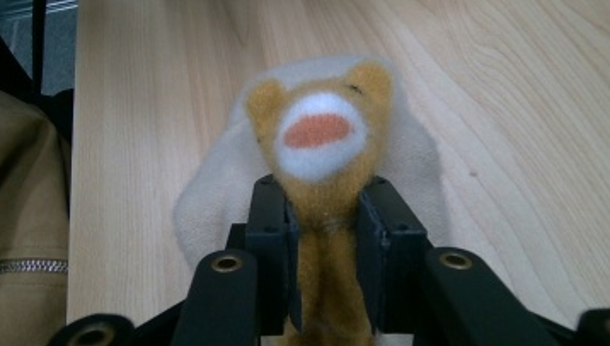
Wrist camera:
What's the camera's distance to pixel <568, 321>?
17.7 cm
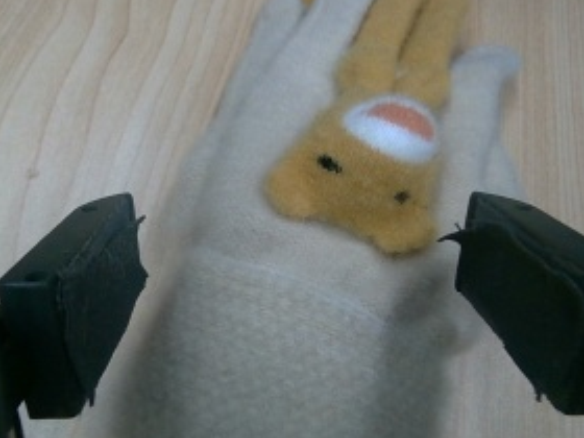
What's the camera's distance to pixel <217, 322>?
9.6 cm
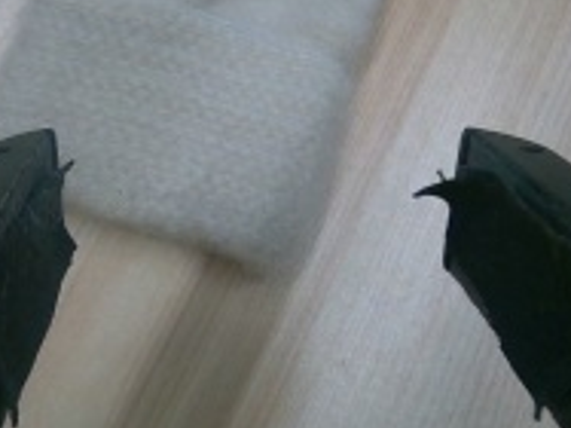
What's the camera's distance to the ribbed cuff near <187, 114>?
14.3 cm
